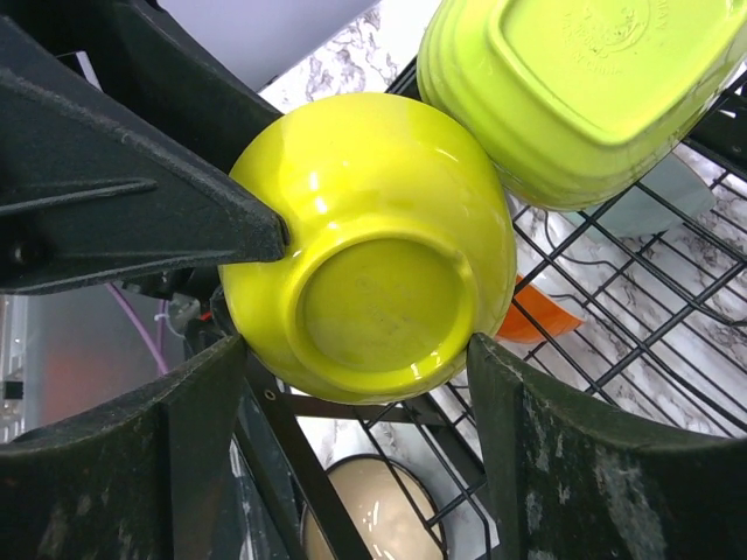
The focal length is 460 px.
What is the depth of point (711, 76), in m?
0.125
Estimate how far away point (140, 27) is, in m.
0.141
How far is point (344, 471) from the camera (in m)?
0.362
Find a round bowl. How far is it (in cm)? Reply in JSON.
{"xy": [398, 267], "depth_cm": 12.1}
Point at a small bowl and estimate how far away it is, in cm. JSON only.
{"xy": [577, 93], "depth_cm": 12.5}
